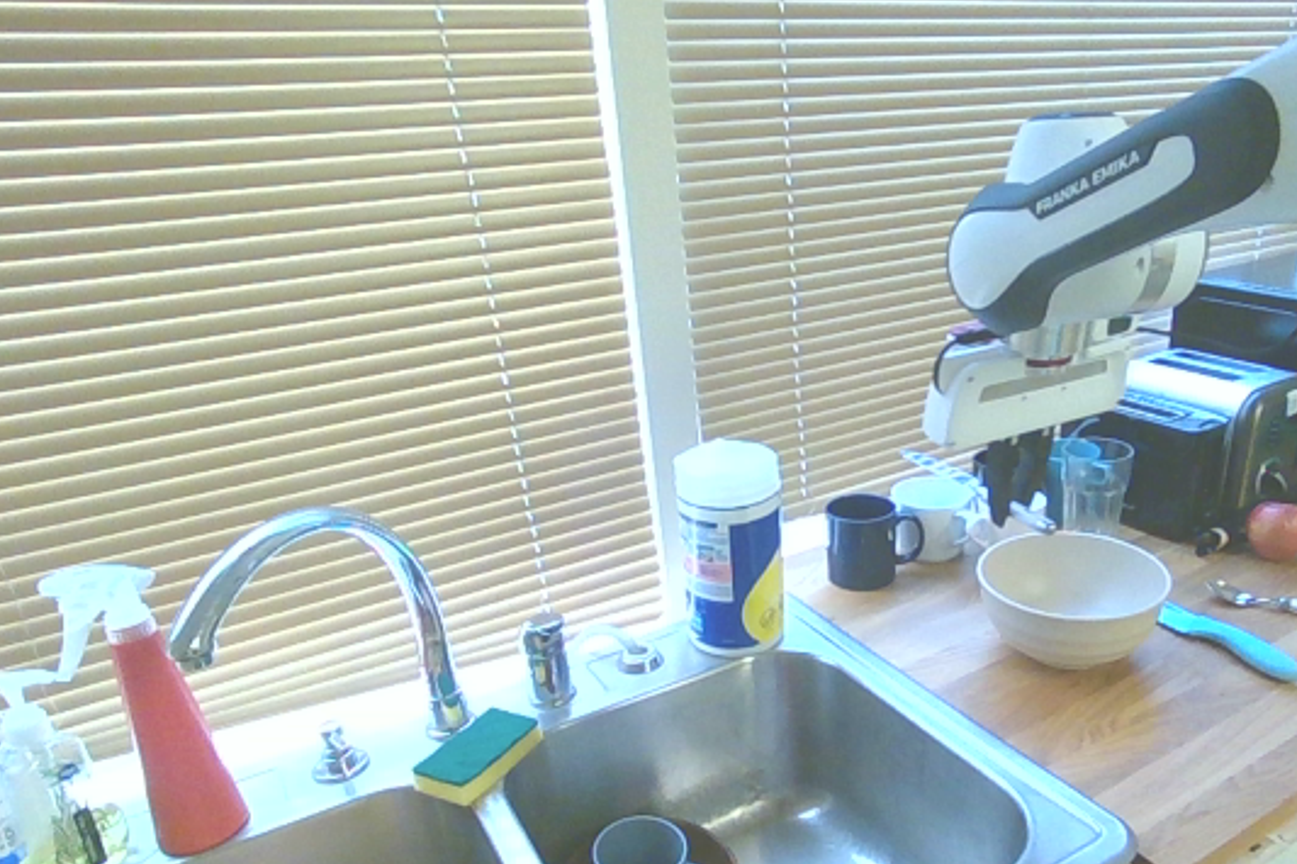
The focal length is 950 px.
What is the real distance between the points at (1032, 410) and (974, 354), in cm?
8.3
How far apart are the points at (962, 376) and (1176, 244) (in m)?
0.184
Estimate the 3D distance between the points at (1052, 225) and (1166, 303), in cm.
14.6
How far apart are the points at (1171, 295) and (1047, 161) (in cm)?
13.5
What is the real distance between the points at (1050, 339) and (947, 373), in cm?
8.4
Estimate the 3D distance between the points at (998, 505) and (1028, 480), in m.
0.035
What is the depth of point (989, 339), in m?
0.769
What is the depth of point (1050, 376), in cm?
80.7
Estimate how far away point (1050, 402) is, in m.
0.818
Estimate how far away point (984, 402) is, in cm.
78.2
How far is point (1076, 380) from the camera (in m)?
0.822
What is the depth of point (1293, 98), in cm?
44.9
